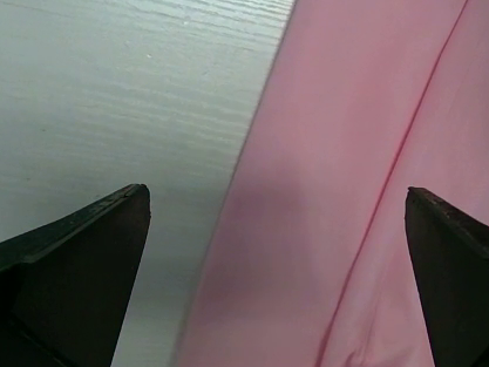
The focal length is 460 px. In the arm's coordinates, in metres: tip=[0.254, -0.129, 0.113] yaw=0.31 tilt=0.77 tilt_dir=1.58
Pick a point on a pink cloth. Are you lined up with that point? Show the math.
Pink cloth: at (457, 22)
Where the gripper would land if lowered straight down: (229, 146)
Offset right in the picture ~ 0.132 m
Offset up in the picture ~ 0.068 m
Picture right, in the arm's axes = (cos(yaw), sin(yaw)) = (cos(0.31), sin(0.31)) = (0.952, 0.305)
Picture up, in the arm's axes = (-sin(yaw), cos(yaw)) = (-0.305, 0.952)
Move = offset right * picture right + offset up * picture up = 0.132 * (0.952, 0.305) + 0.068 * (-0.305, 0.952) = (0.105, 0.105) m
Target = tip + move = (0.254, -0.129) + (0.105, 0.105) = (0.359, -0.024) m
Distance to move = sqrt(0.105**2 + 0.105**2) = 0.148 m
Lined up (within 0.02 m)? 0.148 >= 0.02, so no
